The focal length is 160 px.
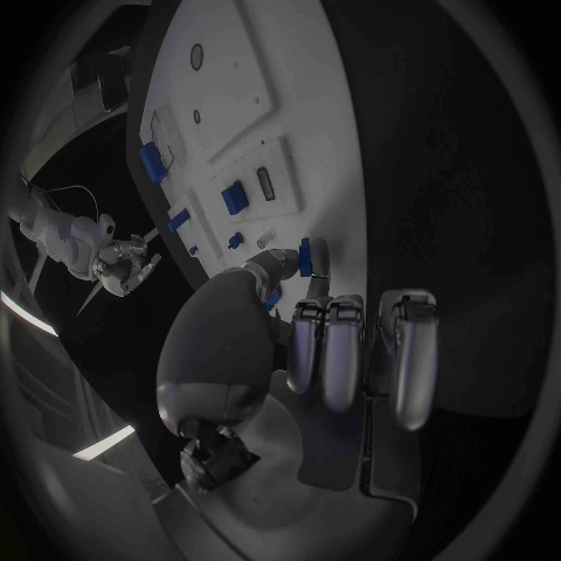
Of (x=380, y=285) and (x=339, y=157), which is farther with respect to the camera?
(x=380, y=285)

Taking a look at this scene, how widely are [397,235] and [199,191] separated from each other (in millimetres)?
249

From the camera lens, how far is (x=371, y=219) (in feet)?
0.350

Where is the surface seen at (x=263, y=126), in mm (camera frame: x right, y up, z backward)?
(-16, 98, -103)

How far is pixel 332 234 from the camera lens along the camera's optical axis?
0.420 feet

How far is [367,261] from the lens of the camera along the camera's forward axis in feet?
0.404

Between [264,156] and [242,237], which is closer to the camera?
[264,156]

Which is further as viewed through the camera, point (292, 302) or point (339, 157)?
point (292, 302)

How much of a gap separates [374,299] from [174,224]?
29.5cm

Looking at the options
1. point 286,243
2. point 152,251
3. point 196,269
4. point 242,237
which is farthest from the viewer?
point 152,251

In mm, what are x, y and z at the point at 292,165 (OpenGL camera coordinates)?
(7, 72, -110)

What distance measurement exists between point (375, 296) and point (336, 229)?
7.1 centimetres

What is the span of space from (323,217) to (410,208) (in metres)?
0.069

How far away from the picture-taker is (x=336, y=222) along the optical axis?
120mm

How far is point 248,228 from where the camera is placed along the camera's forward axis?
19.1 cm

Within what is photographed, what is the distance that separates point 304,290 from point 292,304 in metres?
0.041

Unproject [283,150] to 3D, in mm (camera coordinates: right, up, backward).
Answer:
(0, 77, -101)

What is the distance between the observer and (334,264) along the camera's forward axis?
14.5cm

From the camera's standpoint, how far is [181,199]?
22.3 centimetres

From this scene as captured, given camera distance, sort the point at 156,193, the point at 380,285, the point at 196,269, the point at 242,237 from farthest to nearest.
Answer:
the point at 196,269 > the point at 156,193 > the point at 242,237 > the point at 380,285

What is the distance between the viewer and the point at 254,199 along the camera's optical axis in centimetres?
14.4

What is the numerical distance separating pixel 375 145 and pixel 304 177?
0.056 m

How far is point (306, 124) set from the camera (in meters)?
0.087
